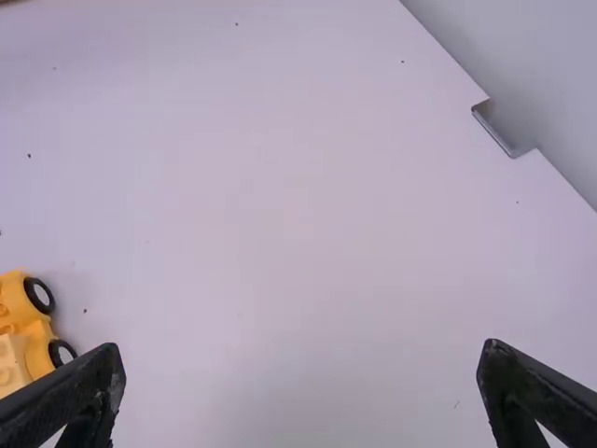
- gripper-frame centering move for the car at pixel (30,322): left by 0.172 m; down by 0.081 m
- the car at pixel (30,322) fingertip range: 0.219 m
